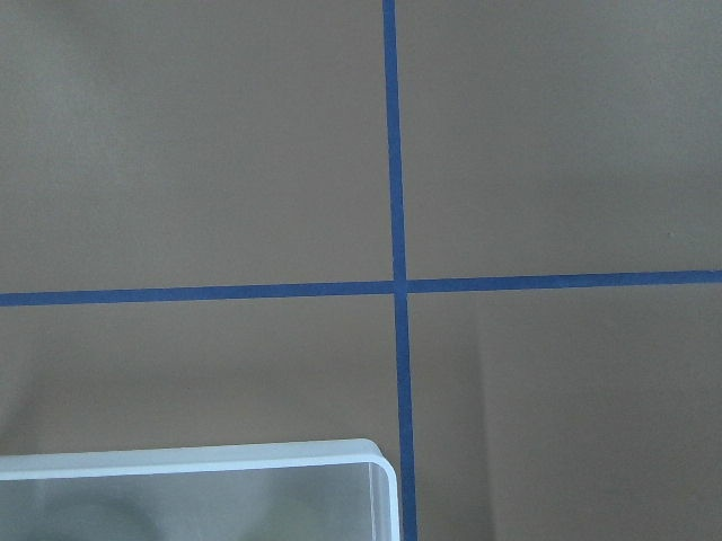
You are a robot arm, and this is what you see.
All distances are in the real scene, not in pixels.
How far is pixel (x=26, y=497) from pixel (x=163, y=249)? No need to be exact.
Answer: 208 millimetres
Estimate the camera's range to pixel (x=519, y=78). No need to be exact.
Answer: 418 millimetres
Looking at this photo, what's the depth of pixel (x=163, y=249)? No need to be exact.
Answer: 409 millimetres
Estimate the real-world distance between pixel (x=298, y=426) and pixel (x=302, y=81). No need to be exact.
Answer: 271 millimetres
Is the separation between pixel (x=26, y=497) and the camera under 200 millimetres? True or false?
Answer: false
